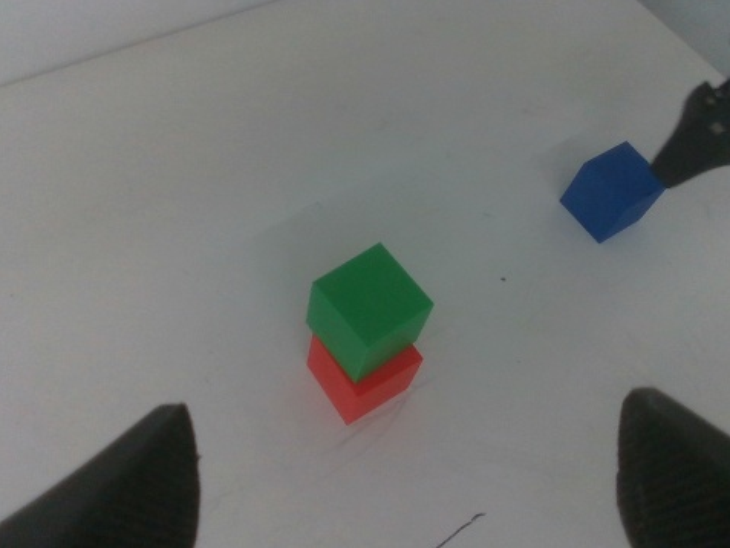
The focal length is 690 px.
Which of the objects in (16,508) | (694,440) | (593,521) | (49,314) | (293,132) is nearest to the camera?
(694,440)

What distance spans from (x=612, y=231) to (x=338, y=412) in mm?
272

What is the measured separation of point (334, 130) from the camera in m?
0.602

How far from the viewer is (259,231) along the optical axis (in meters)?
0.538

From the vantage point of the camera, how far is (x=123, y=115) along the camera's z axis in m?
0.585

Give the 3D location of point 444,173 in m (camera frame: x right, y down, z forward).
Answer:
(0.068, -0.086, 0.589)

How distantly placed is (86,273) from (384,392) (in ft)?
0.757

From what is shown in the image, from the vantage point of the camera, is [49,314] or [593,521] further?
[49,314]

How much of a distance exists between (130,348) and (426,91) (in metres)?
0.349

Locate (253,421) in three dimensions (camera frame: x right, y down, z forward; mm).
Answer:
(-73, 96, 456)

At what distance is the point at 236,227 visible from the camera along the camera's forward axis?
0.538 meters

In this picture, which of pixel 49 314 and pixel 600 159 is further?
pixel 600 159

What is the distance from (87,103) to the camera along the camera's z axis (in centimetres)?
58.7

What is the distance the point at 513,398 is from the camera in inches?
18.98

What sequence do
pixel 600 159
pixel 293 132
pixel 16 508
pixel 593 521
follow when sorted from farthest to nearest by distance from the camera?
pixel 293 132 → pixel 600 159 → pixel 593 521 → pixel 16 508

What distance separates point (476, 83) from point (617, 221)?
8.01 inches

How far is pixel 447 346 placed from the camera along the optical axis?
499 mm

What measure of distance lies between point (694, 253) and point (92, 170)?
49.0cm

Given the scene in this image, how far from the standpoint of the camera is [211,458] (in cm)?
44.1

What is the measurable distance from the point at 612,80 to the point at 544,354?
0.325 metres

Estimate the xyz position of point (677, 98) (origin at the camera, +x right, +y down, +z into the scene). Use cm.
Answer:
(30.7, -17.2, 67.1)

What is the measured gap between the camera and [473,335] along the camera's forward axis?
506 millimetres

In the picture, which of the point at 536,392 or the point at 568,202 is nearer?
the point at 536,392
